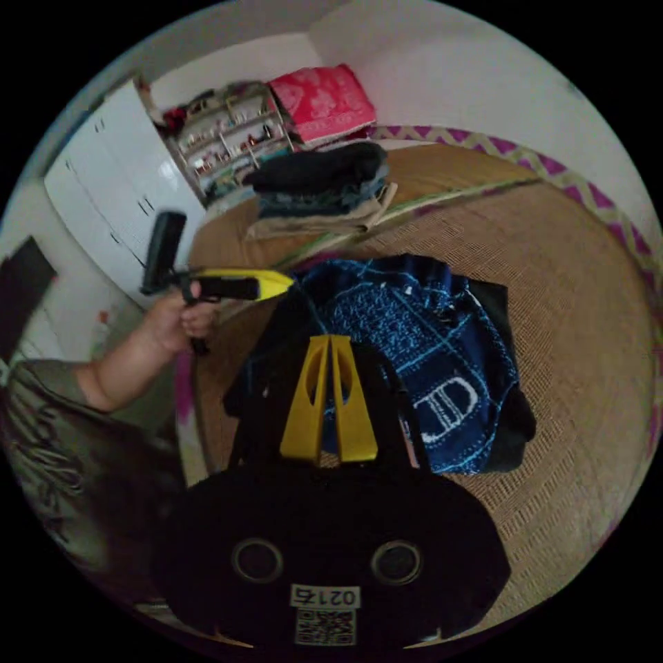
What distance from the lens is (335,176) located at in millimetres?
432

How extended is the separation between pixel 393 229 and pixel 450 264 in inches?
8.53

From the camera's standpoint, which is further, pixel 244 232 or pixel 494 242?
pixel 244 232

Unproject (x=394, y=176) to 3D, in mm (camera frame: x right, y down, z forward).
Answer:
(311, -825, 780)

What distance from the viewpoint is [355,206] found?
0.497 meters

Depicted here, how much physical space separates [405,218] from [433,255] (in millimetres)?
209

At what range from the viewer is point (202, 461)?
33.3cm

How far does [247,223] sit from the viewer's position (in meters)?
0.915

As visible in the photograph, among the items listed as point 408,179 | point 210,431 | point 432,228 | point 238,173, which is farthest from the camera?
point 238,173

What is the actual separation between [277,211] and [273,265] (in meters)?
0.237

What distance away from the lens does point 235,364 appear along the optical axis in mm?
433

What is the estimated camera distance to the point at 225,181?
1966 mm

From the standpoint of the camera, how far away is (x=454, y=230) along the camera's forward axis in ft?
1.553

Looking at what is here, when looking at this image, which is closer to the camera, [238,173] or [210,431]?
[210,431]

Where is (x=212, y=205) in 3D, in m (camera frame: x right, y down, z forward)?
(-1.566, -1.702, 1.910)

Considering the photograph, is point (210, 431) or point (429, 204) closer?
point (210, 431)

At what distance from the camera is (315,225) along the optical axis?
58.8cm

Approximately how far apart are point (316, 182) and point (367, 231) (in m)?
0.211

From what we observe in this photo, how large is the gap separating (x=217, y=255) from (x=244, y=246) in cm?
18.2

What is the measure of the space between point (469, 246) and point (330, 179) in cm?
42.8

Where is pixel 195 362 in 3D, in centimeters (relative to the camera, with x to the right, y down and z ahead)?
(-39.5, 7.0, 47.7)

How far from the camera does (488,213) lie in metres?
0.493

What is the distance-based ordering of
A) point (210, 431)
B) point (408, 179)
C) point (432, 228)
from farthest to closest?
1. point (408, 179)
2. point (432, 228)
3. point (210, 431)
